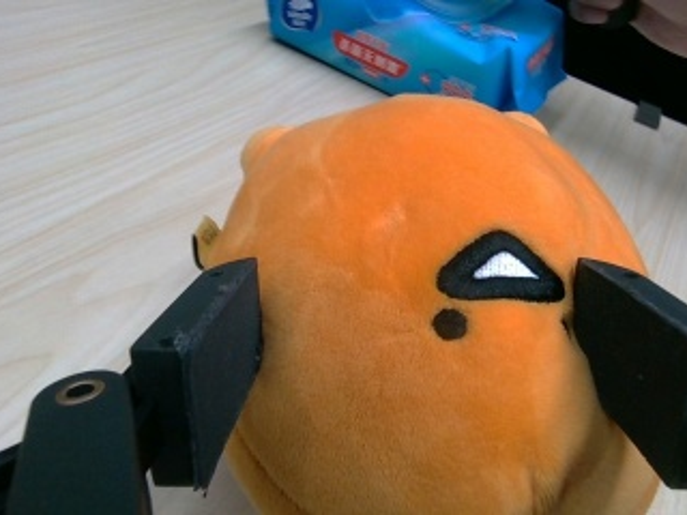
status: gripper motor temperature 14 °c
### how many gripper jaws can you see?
two

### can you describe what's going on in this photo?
a round orange plush toy sits between the two black jaws of a gripper, over a pale wood-look table. behind it there's a blue plastic pack with red labels, and part of someone's hand shows in the top right corner.

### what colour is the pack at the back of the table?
blue

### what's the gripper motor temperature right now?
14 °c

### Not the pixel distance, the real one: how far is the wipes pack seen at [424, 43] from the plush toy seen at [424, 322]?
26 centimeters

